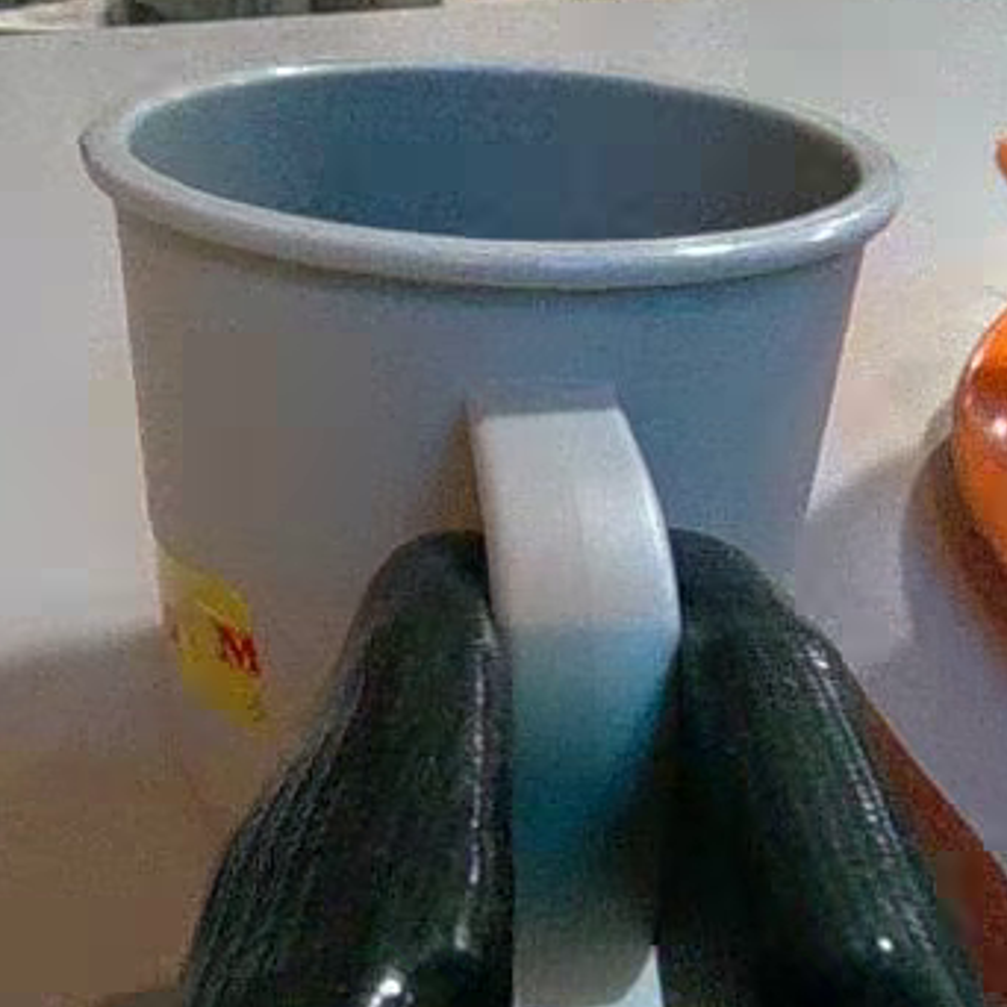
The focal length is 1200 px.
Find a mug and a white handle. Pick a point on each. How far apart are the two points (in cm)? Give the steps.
Mug: at (528, 304), depth ≈ 9.4 cm
White handle: at (587, 605), depth ≈ 7.4 cm
Offset across the image ≈ 2.2 cm
Depth offset = 9.4 − 7.4 = 2.0 cm
Total distance = √(offset across the image² + depth offset²) = √(2.2² + 2.0²) = 3.0 cm
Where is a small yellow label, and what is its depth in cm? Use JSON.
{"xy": [207, 613], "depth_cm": 13.2}
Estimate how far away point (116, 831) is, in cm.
14.9
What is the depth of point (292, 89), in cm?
15.4
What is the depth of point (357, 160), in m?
0.162
